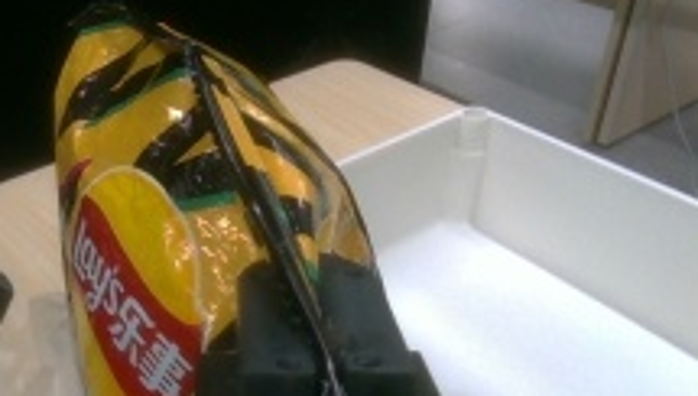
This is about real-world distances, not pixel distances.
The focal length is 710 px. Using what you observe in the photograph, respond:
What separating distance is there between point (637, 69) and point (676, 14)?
17.2cm

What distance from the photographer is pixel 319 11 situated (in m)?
1.631

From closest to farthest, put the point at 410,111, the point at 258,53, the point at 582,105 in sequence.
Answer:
1. the point at 410,111
2. the point at 258,53
3. the point at 582,105

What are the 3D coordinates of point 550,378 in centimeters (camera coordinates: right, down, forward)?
(10.8, 9.9, 39.8)

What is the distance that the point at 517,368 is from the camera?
1.324 feet

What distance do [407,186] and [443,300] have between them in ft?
0.258

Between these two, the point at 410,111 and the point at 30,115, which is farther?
the point at 30,115

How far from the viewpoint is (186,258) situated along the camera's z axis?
0.359 ft

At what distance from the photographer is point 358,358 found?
0.082 metres

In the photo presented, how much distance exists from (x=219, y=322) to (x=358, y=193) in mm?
346

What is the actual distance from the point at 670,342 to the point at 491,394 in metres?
0.113

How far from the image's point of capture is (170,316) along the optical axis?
0.108m

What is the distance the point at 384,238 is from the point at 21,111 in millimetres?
1027

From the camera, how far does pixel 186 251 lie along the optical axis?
0.110 meters

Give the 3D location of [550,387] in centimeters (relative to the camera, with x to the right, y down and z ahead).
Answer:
(10.7, 10.3, 39.2)

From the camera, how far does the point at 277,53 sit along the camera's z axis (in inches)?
62.96

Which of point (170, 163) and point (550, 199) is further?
point (550, 199)

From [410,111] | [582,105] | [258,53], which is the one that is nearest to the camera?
[410,111]

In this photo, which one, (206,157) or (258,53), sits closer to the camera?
(206,157)

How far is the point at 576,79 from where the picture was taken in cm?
219.1

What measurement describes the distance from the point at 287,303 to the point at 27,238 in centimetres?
46.2

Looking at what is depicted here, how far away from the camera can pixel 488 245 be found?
499 millimetres

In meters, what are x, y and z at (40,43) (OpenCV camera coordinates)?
(-0.560, -0.283, 1.243)
